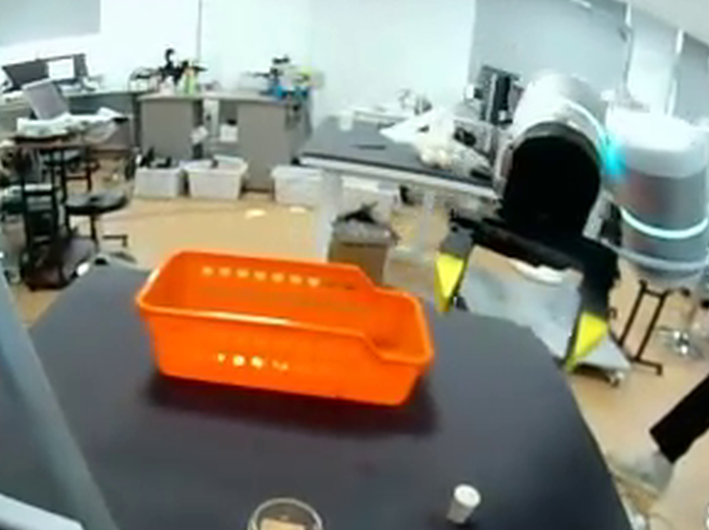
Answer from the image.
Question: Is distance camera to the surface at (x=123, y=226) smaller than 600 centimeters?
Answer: yes

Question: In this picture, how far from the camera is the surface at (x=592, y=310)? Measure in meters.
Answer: about 0.325 meters

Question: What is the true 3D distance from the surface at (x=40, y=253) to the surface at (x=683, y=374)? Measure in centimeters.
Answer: about 352.9 centimeters

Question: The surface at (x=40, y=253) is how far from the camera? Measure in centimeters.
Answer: about 232.3 centimeters

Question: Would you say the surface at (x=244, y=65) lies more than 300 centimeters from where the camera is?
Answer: yes

